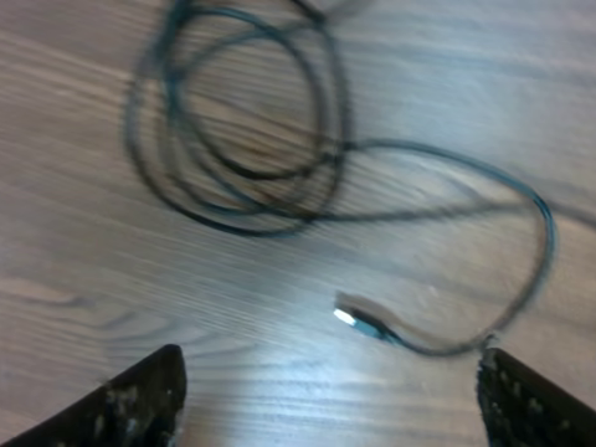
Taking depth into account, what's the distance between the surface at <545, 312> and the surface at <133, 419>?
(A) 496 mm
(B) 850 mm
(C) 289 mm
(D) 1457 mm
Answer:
(C) 289 mm
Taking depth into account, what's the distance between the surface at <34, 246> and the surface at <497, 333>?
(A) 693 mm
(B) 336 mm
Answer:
(B) 336 mm
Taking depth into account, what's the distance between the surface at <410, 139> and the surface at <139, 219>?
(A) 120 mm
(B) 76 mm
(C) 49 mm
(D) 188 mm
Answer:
(D) 188 mm
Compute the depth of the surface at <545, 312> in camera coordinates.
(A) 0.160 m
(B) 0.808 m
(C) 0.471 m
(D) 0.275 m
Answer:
(D) 0.275 m
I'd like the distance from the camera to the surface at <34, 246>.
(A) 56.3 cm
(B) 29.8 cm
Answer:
(B) 29.8 cm
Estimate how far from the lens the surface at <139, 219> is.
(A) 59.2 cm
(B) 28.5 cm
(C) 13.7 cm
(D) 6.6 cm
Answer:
(B) 28.5 cm
